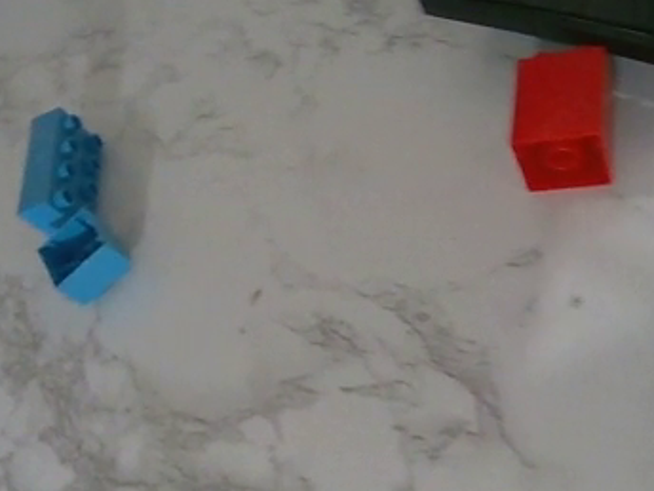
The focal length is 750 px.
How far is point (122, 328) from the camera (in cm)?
34.7
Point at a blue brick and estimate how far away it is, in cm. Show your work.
Pixel: (61, 174)
Edges: (25, 167), (98, 176)
Span in pixels = sqrt((98 - 25)^2 + (176 - 167)^2) = 74 px
Real span ≈ 3.5 cm
Distance = focal length * real span / span in pixels = 750 * 3.5 / 74 = 35.5 cm
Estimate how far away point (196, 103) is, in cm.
39.2
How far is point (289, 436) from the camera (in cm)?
28.8
